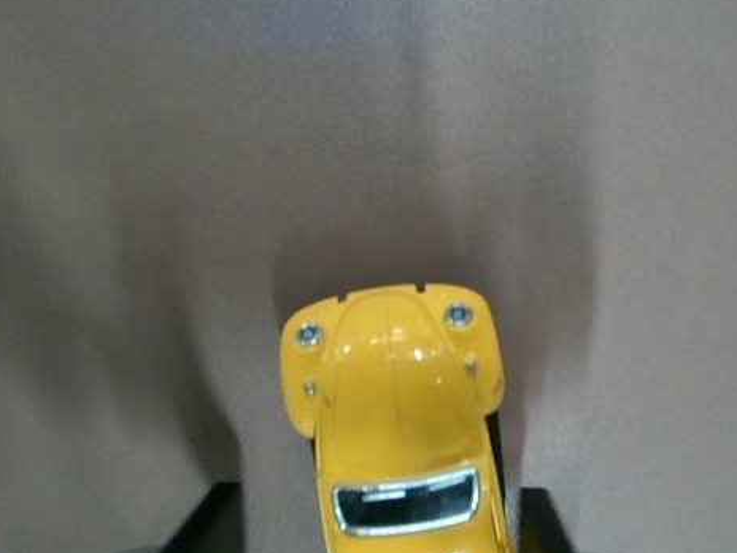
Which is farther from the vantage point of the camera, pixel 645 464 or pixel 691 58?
pixel 645 464

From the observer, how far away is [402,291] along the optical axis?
12.9cm

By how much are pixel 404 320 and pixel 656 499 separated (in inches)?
3.79

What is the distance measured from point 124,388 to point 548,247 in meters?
0.11

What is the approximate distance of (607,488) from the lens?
0.16 metres

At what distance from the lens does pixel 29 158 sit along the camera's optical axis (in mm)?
138

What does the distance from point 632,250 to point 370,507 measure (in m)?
0.08

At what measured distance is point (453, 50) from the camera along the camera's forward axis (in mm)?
128

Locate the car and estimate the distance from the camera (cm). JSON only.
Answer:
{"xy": [402, 469], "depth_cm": 12.1}

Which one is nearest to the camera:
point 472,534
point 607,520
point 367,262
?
point 472,534

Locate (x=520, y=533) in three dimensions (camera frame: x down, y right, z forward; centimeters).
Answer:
(6.3, 3.7, 14.5)

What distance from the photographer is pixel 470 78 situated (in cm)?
13.0

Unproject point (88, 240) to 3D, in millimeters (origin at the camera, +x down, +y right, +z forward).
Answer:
(-8, -62, 143)

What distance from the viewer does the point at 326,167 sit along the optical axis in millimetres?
136

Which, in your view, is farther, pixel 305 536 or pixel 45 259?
pixel 305 536

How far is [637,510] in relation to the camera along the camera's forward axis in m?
0.16

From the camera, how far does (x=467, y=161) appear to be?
135 millimetres

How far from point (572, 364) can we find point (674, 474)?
0.151ft
